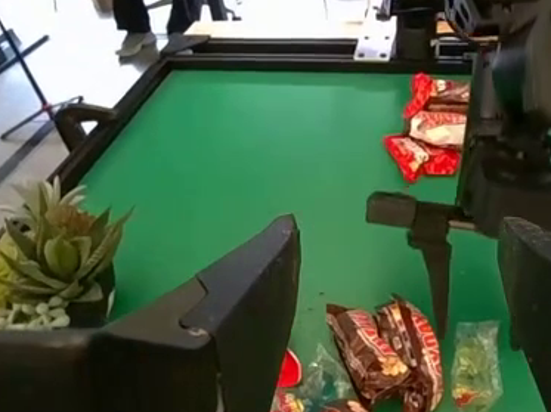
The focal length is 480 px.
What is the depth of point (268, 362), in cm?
8.2
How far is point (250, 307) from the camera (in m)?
0.072
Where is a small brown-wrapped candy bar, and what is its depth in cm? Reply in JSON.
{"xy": [378, 371], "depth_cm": 30.9}
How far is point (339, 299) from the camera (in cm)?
38.8
